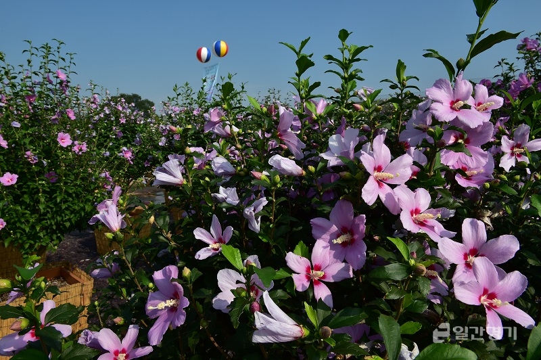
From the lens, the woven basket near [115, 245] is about 3.46 metres away.
